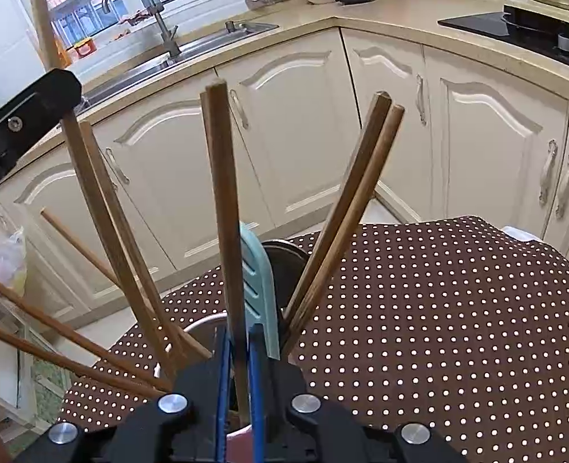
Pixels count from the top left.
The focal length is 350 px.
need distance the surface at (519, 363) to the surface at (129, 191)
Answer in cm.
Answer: About 116.5 cm.
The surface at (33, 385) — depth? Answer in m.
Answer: About 0.827 m.
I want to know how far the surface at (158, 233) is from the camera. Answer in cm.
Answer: About 123.4 cm.
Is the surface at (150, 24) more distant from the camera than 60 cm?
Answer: Yes.
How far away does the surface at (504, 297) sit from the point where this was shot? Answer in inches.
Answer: About 11.3 in.
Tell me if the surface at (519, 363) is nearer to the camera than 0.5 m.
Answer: Yes.
